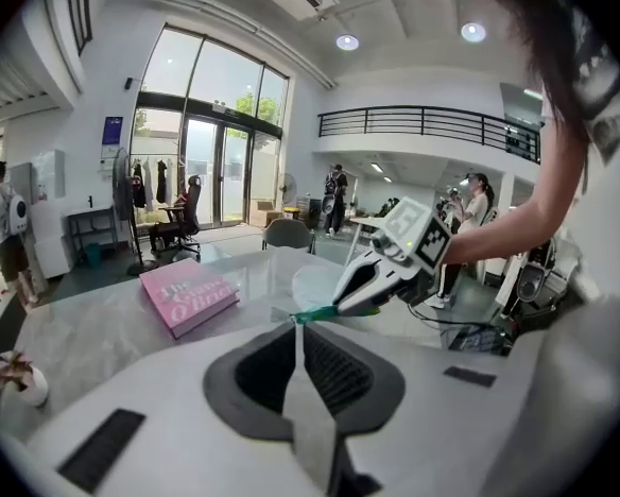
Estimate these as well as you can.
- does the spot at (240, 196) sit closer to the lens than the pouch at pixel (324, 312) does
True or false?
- False
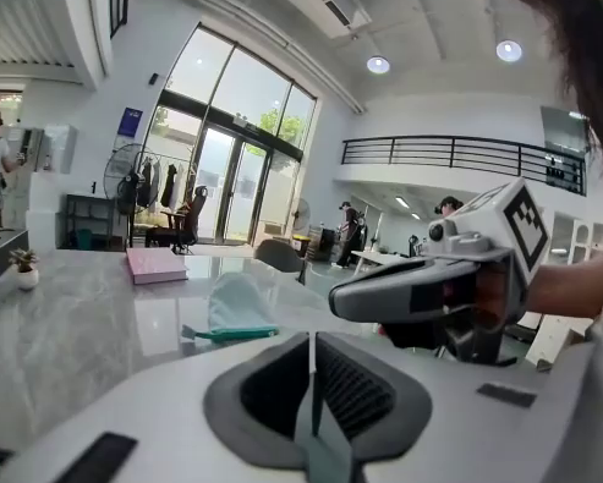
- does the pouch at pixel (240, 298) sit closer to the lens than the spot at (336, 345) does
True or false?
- False
